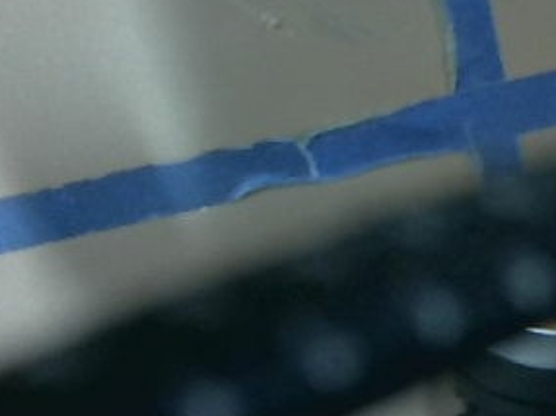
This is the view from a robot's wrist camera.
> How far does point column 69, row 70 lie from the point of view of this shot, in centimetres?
Close to 16.0 cm.
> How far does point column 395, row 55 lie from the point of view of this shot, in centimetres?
Close to 15.3 cm.
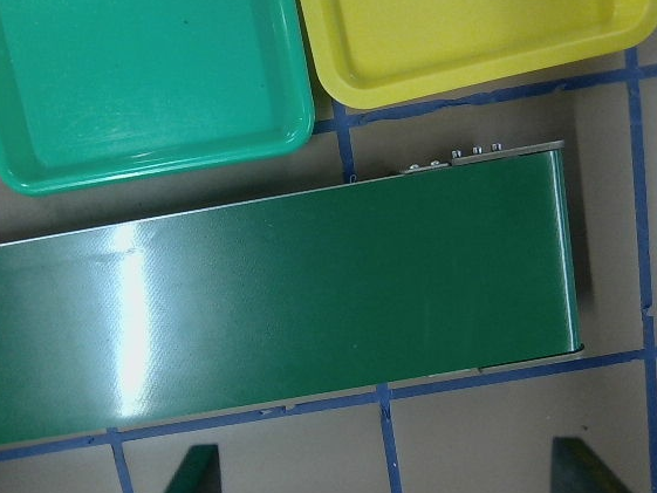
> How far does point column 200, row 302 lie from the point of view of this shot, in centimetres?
Close to 39.6 cm.
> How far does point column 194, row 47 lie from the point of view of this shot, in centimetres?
Close to 43.3 cm.
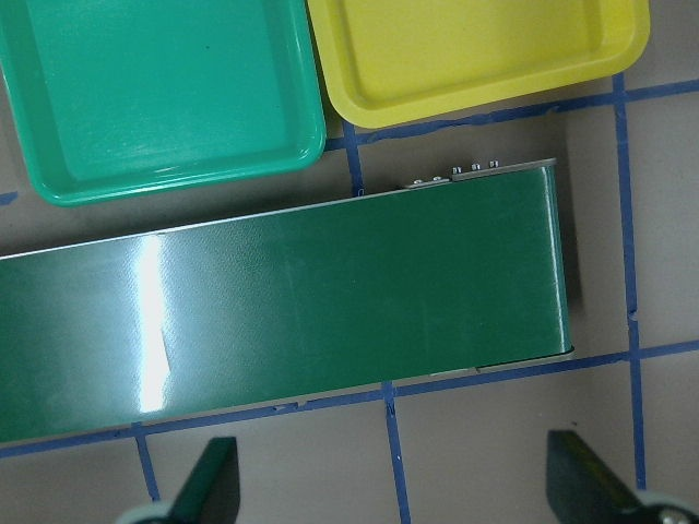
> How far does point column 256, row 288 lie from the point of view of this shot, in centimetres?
Close to 39.5 cm.
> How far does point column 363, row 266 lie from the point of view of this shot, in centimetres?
Close to 39.2 cm.
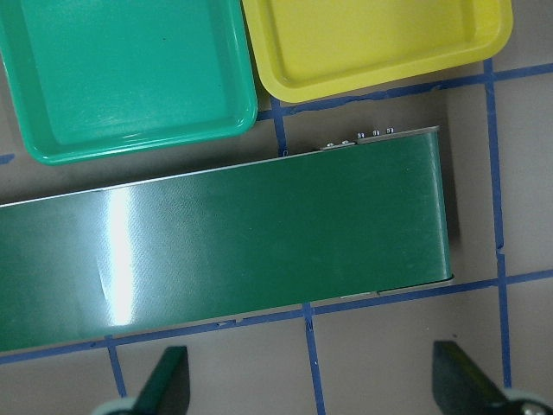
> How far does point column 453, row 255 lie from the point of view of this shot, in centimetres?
Close to 47.6 cm.
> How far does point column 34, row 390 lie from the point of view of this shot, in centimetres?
Close to 50.1 cm.
